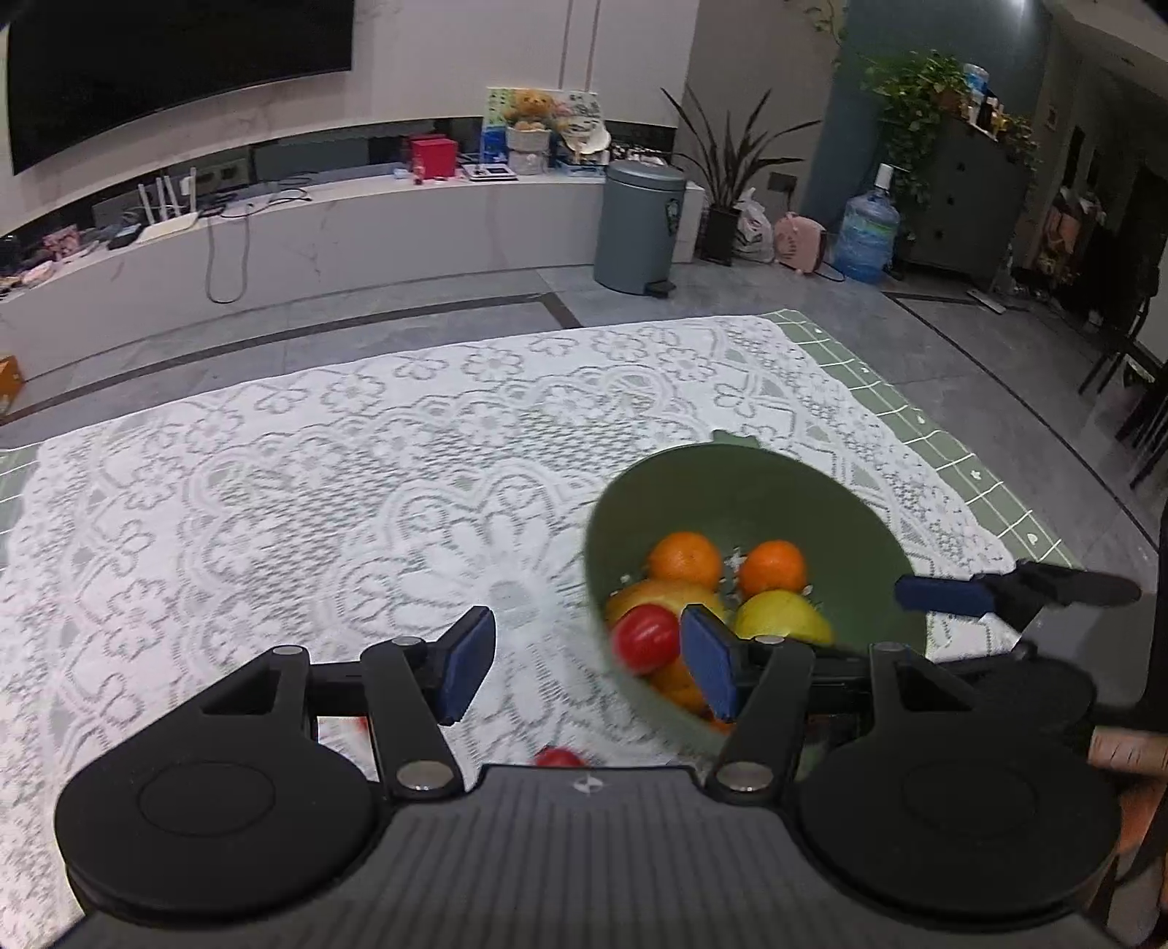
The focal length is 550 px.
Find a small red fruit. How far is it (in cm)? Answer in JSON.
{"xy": [647, 637], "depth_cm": 20.8}
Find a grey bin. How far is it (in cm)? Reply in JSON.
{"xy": [642, 196], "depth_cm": 144.2}
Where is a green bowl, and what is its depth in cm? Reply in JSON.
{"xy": [736, 492], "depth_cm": 35.4}
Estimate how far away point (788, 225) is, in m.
2.010
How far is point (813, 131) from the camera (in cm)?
191.9
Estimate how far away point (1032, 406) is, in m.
1.644
